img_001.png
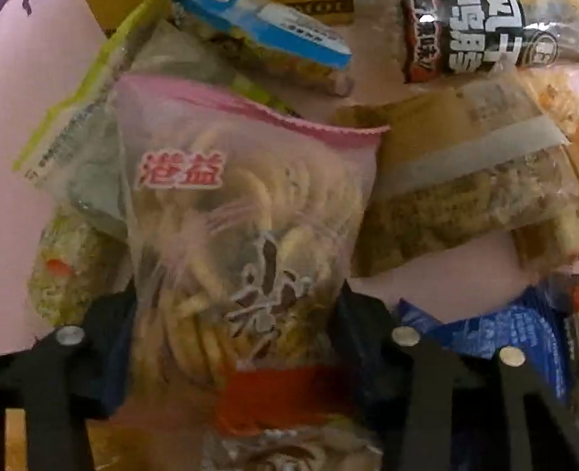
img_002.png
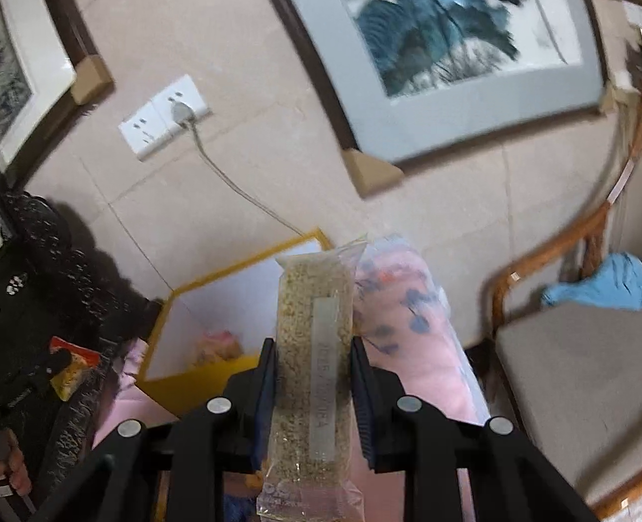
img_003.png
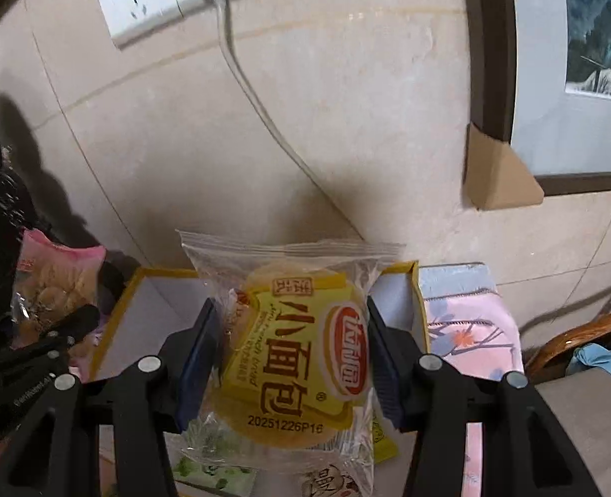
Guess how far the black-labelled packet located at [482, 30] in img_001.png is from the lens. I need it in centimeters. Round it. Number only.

12

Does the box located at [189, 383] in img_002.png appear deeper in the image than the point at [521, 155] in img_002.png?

no

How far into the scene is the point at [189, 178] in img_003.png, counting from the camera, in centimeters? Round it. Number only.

35

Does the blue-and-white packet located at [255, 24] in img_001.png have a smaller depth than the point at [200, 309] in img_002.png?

yes

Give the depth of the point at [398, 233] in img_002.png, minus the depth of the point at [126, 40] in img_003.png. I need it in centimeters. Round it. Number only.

41

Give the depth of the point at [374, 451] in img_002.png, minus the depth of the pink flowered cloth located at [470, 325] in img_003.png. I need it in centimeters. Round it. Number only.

-27

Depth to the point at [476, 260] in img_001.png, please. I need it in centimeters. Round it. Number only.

14

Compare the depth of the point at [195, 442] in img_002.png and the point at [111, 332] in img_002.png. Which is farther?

point at [111, 332] in img_002.png

